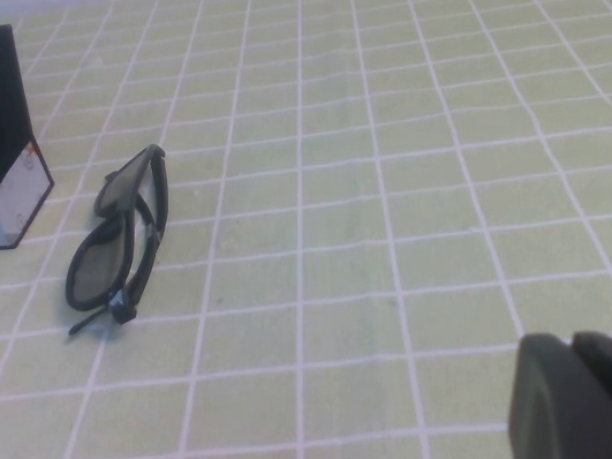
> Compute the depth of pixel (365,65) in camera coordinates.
Pixel (365,65) is at a depth of 0.510 m.
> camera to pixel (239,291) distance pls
The camera sees pixel (239,291) at a depth of 0.346 m.
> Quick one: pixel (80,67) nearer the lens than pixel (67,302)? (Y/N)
N.
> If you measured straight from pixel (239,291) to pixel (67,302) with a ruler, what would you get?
As the crow flies, pixel (239,291) to pixel (67,302) is 0.085 m.
